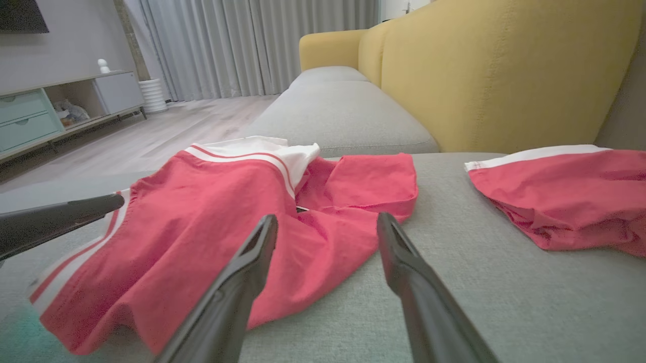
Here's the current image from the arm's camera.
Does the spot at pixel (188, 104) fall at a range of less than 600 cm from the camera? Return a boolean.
true
